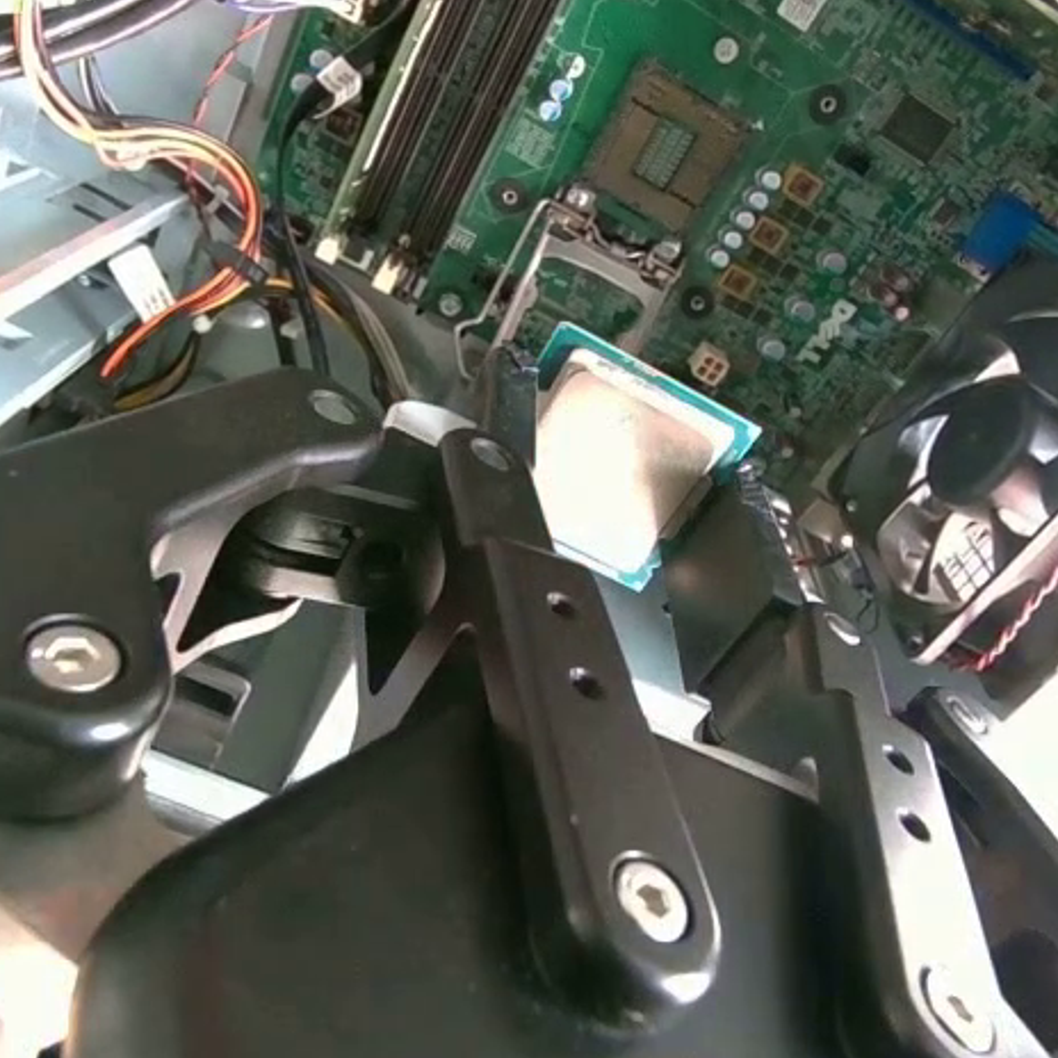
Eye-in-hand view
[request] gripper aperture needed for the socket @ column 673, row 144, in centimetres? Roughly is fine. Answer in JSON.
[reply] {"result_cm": 4}
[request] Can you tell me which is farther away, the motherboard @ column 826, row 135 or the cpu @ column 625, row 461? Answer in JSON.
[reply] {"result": "motherboard"}
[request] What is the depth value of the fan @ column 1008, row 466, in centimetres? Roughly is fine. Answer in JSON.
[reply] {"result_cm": 22}
